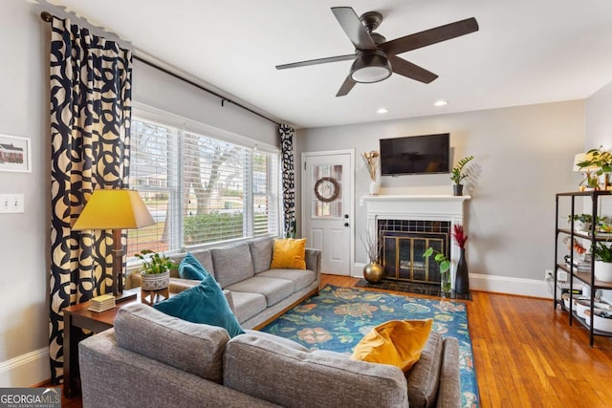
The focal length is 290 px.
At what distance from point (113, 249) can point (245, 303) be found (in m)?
1.08

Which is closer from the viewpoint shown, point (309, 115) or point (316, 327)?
point (316, 327)

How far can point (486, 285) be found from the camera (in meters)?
4.07

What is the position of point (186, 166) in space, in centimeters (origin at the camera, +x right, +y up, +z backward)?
(-127, 40, -313)

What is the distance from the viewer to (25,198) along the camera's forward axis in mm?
1923

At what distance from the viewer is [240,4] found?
1919 millimetres

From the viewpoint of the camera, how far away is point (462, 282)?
395cm

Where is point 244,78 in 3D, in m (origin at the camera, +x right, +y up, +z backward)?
(-0.65, 1.32, -3.08)

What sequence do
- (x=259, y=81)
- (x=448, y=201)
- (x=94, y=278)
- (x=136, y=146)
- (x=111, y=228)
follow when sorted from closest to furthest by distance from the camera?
(x=111, y=228) → (x=94, y=278) → (x=136, y=146) → (x=259, y=81) → (x=448, y=201)

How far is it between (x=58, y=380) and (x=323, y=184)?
13.1 ft

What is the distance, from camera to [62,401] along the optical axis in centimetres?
185

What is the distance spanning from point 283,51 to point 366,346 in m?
2.36

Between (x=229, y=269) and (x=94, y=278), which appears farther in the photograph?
(x=229, y=269)

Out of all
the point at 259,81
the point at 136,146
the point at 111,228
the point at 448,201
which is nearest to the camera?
the point at 111,228

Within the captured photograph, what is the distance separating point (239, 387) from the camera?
945 millimetres

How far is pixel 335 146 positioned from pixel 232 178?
1959 millimetres

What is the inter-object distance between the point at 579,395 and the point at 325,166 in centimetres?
395

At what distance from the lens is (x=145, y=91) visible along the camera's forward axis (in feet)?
8.78

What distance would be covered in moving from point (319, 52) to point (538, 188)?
338 centimetres

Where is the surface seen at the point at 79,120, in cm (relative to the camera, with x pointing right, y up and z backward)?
(-164, 60, -213)

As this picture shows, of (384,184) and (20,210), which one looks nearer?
(20,210)

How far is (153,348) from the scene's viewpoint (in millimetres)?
1108

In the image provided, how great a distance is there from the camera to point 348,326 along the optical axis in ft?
9.68
